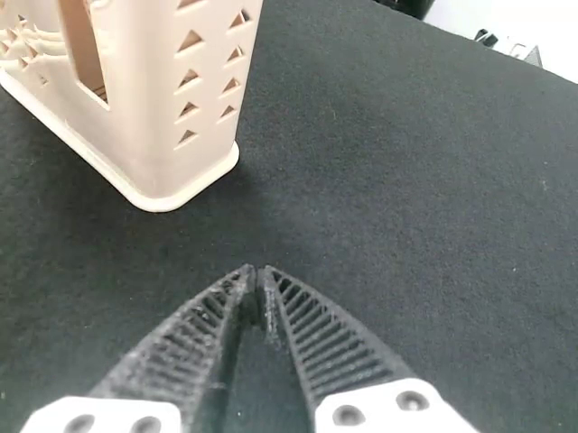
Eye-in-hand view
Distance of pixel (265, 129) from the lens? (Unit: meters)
0.239
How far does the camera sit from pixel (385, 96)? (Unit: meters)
0.279
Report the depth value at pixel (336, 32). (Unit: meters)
0.304
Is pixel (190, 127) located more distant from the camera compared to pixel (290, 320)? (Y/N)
Y
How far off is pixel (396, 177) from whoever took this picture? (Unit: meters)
0.243
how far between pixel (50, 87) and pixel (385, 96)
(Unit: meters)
0.199
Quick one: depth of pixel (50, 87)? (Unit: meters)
0.187
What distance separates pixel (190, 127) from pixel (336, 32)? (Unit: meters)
0.181
